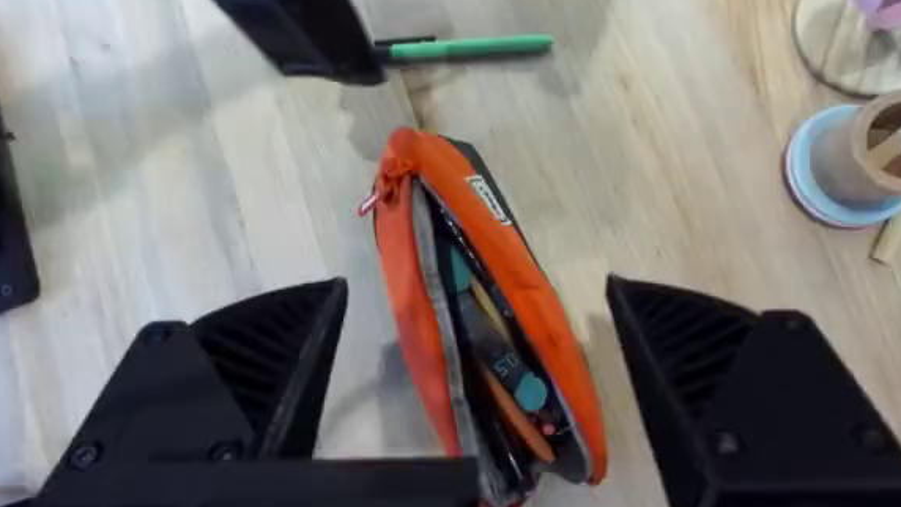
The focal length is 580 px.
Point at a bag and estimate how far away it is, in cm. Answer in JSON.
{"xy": [492, 355], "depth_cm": 34.5}
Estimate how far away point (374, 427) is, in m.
0.38
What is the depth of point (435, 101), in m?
0.41
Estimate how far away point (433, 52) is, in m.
0.41
